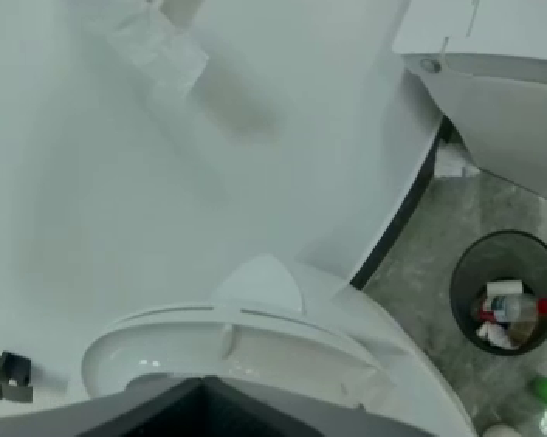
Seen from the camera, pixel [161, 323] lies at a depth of 199 mm.
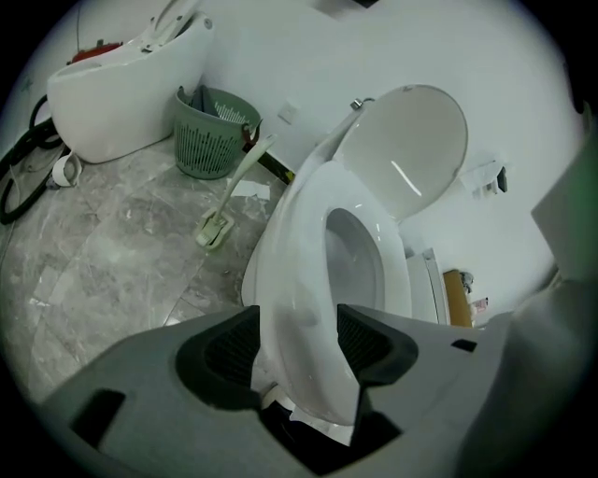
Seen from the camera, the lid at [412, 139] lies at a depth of 282 mm.
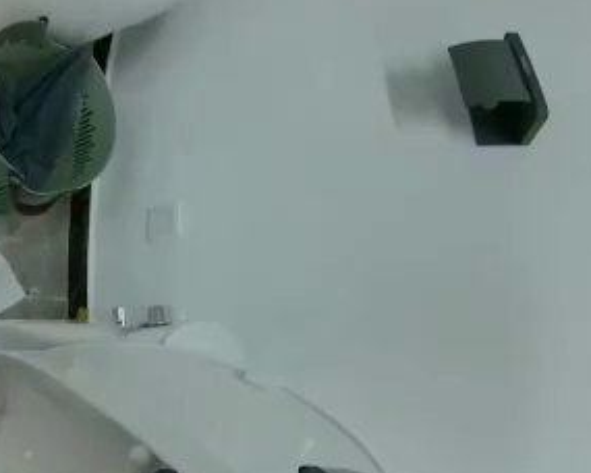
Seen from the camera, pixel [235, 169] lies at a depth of 689 mm.
